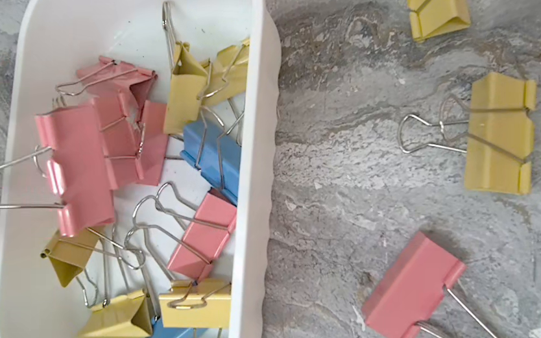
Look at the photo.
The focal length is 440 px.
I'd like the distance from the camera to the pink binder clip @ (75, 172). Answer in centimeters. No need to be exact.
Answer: 18 centimetres
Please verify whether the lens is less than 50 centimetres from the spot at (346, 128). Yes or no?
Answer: Yes
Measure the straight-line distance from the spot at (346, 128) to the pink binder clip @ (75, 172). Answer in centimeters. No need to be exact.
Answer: 15 centimetres
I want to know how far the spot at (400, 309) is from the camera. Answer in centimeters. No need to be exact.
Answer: 22 centimetres
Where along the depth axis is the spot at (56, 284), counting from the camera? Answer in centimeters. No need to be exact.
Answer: 28 centimetres
